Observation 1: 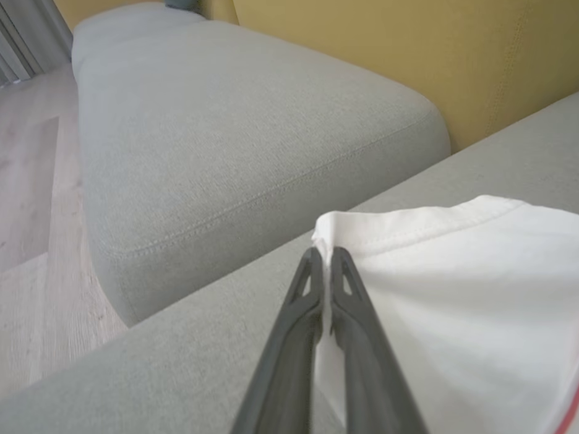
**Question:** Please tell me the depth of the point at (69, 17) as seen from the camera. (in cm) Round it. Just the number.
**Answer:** 199

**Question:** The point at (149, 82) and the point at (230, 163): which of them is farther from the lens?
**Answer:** point at (149, 82)

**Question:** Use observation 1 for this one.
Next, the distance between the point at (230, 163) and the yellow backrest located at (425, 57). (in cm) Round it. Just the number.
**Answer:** 39

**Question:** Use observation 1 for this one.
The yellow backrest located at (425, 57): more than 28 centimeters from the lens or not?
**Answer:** Yes.

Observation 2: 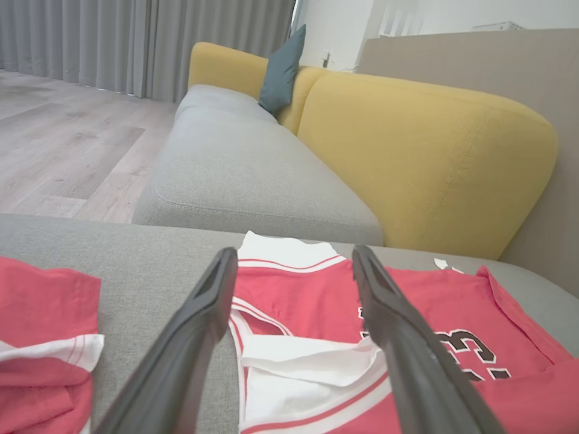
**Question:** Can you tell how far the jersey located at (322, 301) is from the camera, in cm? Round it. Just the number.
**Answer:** 32

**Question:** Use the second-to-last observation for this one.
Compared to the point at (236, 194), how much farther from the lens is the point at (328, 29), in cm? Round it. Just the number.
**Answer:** 34

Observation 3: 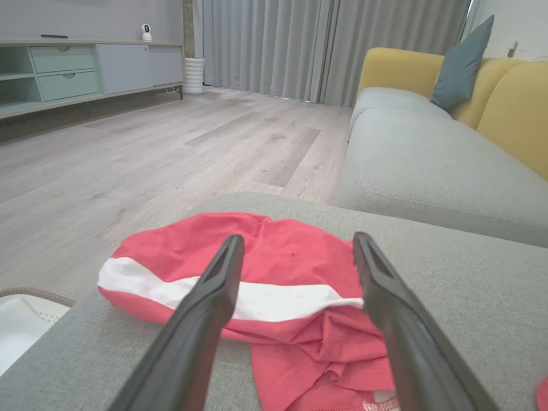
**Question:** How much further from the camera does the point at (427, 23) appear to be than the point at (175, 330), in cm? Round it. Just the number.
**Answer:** 282

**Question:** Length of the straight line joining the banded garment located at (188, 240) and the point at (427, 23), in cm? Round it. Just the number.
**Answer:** 372

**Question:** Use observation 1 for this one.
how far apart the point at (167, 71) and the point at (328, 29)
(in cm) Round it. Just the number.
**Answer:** 38

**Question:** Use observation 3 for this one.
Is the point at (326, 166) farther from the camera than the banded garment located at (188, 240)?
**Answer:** Yes.

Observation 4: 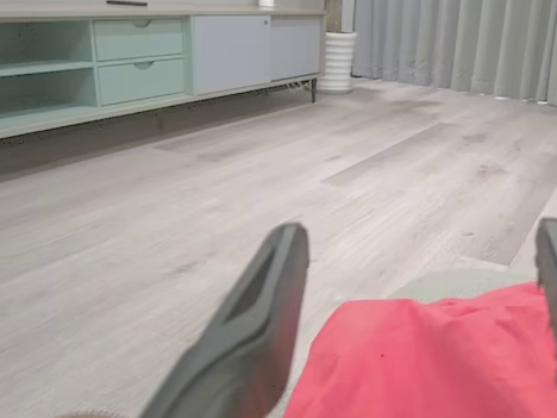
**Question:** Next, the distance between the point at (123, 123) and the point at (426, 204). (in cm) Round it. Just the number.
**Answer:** 149

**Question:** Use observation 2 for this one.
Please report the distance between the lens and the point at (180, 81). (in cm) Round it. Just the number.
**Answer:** 328

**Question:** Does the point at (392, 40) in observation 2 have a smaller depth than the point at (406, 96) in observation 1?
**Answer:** No.

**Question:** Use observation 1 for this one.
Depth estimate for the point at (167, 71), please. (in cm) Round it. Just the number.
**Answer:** 69

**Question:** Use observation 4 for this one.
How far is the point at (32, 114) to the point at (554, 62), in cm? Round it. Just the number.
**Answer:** 290

